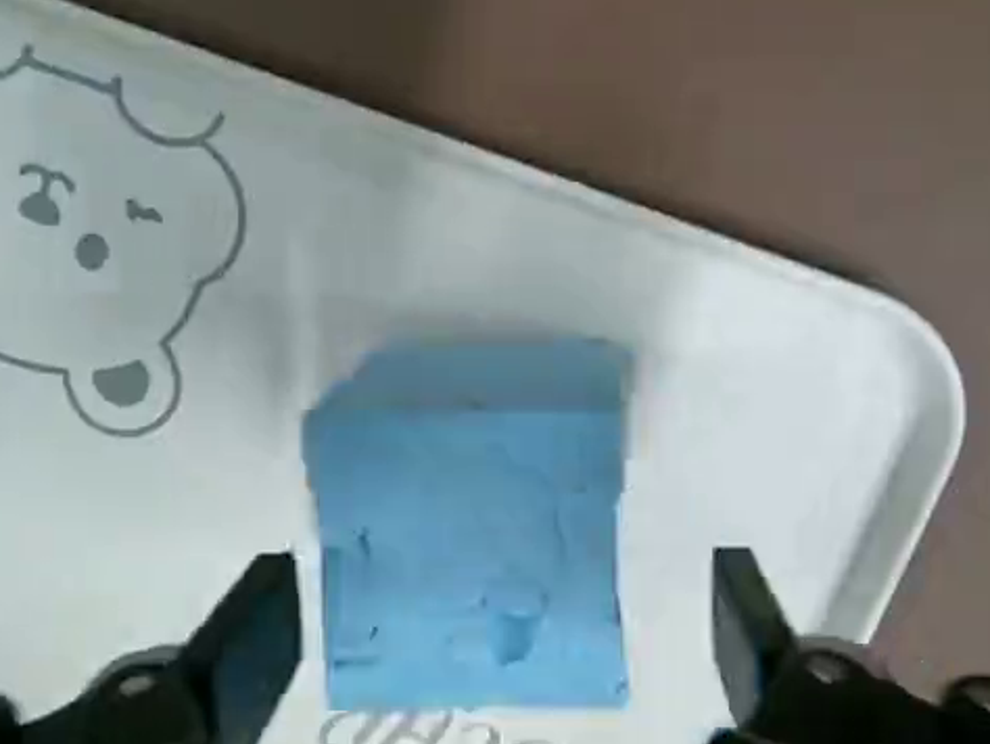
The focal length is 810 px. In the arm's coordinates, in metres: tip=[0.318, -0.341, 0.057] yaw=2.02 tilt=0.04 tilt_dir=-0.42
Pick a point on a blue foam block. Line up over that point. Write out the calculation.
Blue foam block: pixel (462, 460)
Spot straight below the gripper: (511, 579)
Gap right in the picture ≈ -0.008 m
Gap up in the picture ≈ 0.026 m
Picture right, in the arm's axes = (cos(yaw), sin(yaw)) = (cos(2.02), sin(2.02)) = (-0.434, 0.901)
Picture up, in the arm's axes = (-sin(yaw), cos(yaw)) = (-0.901, -0.434)
Move = gap right * picture right + gap up * picture up = -0.008 * (-0.434, 0.901) + 0.026 * (-0.901, -0.434) = (-0.020, -0.018) m
Target = tip + move = (0.318, -0.341) + (-0.020, -0.018) = (0.298, -0.359) m
Length of the move = sqrt((-0.020)^2 + (-0.018)^2) = 0.027 m
Lined up before the move (within 0.02 m)? 0.027 >= 0.02, so no
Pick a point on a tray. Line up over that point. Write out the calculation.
Tray: pixel (151, 241)
Spot straight below the gripper: (511, 579)
Gap right in the picture ≈ -0.093 m
Gap up in the picture ≈ 0.062 m
Picture right, in the arm's axes = (cos(yaw), sin(yaw)) = (cos(2.02), sin(2.02)) = (-0.434, 0.901)
Picture up, in the arm's axes = (-sin(yaw), cos(yaw)) = (-0.901, -0.434)
Move = gap right * picture right + gap up * picture up = -0.093 * (-0.434, 0.901) + 0.062 * (-0.901, -0.434) = (-0.015, -0.111) m
Target = tip + move = (0.318, -0.341) + (-0.015, -0.111) = (0.303, -0.452) m
Length of the move = sqrt((-0.015)^2 + (-0.111)^2) = 0.112 m
Lined up before the move (within 0.02 m)? 0.112 >= 0.02, so no
